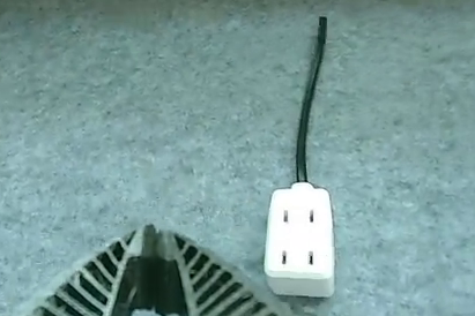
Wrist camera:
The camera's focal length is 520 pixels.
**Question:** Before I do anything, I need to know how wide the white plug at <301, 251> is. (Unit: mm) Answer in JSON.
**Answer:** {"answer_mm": 30}

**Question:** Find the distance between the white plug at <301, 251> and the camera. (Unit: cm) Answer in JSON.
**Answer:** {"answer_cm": 23.1}

